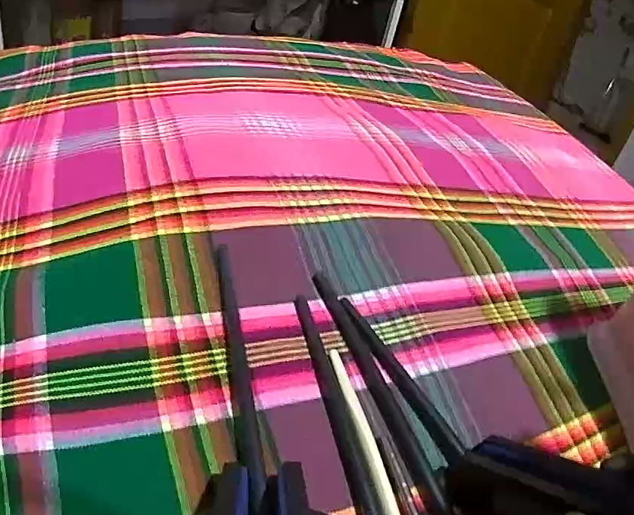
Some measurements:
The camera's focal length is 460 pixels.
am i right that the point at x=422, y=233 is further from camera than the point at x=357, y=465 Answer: Yes.
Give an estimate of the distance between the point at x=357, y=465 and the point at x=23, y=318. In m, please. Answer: 0.120
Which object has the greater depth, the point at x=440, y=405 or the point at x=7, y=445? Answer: point at x=440, y=405
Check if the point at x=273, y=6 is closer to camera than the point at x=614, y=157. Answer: Yes.
